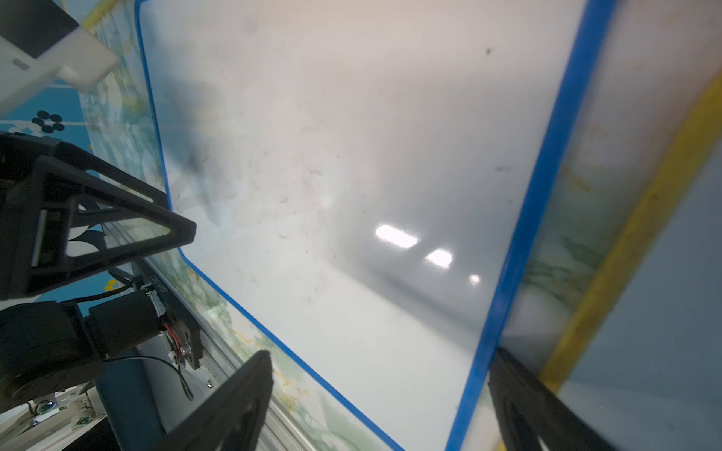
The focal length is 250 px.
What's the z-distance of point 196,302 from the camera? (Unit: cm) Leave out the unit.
25.9
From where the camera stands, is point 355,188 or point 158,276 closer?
point 355,188
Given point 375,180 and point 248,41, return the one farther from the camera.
point 248,41
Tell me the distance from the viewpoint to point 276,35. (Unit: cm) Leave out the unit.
11.5
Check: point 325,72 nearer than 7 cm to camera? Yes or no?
No
